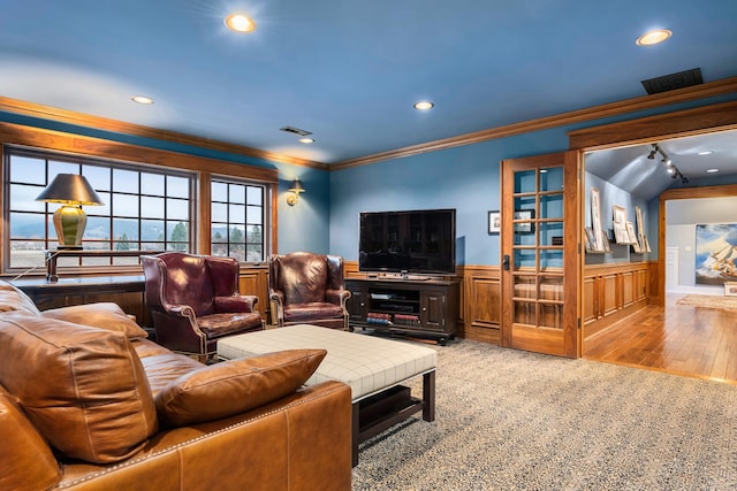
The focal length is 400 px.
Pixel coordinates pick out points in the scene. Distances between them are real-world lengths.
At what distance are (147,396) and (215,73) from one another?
9.03 feet

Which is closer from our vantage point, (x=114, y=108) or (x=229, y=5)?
(x=229, y=5)

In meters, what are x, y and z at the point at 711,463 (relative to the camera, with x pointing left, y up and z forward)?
(-1.70, -1.09, 2.01)

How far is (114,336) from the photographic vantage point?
0.98m

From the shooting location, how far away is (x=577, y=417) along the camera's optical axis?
253 cm

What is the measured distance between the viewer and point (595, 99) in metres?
3.61

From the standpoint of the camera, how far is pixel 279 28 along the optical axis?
2488mm

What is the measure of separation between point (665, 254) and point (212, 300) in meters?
8.43

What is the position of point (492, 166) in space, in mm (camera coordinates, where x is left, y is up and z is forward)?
(-1415, 909, 4629)

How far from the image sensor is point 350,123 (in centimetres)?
438

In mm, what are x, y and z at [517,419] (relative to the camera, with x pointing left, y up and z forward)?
(-923, -1076, 2506)

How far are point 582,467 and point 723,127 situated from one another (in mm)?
2912

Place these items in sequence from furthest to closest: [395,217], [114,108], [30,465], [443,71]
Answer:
[395,217], [114,108], [443,71], [30,465]

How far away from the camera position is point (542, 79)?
126 inches

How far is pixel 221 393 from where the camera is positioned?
1117mm

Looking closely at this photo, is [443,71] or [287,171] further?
[287,171]

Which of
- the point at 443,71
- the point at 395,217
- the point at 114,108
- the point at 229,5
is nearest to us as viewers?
the point at 229,5

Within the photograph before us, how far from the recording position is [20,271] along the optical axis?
151 inches

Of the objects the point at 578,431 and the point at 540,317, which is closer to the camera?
the point at 578,431

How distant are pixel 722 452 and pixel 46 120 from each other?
5739 mm

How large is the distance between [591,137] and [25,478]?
4.40 meters

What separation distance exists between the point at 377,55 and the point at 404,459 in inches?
101

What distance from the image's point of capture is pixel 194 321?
3.40 meters
